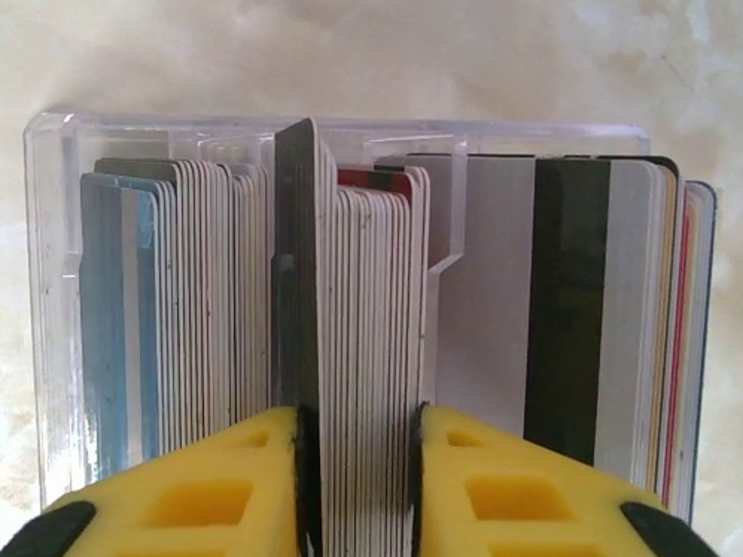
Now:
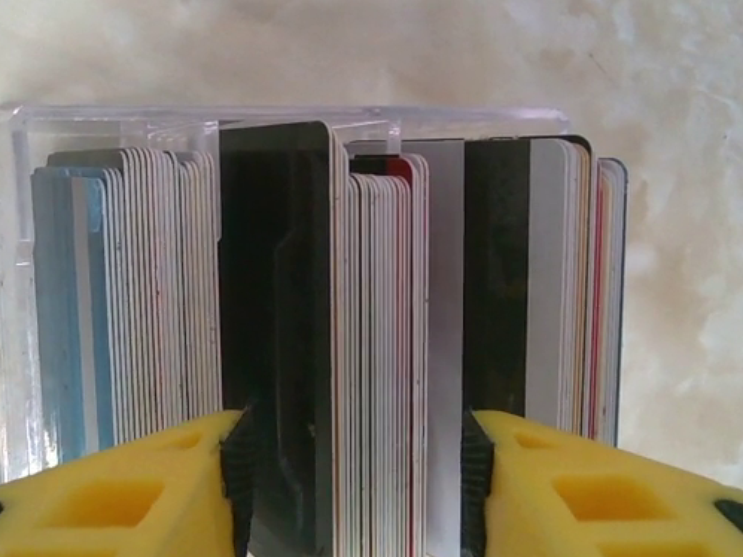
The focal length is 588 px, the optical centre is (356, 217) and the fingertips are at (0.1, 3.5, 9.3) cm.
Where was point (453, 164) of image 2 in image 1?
[522, 182]
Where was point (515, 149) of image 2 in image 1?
[593, 169]
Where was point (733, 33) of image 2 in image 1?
out of view
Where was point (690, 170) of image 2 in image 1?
out of view
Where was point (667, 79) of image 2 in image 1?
out of view
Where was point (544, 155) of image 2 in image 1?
[626, 177]
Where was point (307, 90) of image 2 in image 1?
[367, 100]
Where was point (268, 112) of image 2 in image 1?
[325, 124]
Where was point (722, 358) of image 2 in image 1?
out of view
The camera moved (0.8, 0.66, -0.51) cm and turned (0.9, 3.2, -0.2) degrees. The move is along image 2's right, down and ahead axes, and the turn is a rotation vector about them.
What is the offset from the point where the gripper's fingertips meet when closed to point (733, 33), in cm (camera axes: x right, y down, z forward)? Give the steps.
Match in image 1: out of view, so can't triangulate
Estimated depth ~ 20.3 cm
Right of the camera ~ 13.2 cm
Down from the camera ~ -6.5 cm
Offset = (right, down, depth) - fingertips = (13.2, -6.5, 20.3) - (0.1, 3.5, 9.3) = (13.1, -10.0, 11.0) cm
Between the fingers? no
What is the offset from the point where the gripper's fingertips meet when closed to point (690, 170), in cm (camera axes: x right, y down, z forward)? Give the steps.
Match in image 1: out of view, so can't triangulate
Estimated depth ~ 20.3 cm
Right of the camera ~ 11.7 cm
Down from the camera ~ -1.7 cm
Offset = (right, down, depth) - fingertips = (11.7, -1.7, 20.3) - (0.1, 3.5, 9.3) = (11.6, -5.2, 11.0) cm
Between the fingers? no
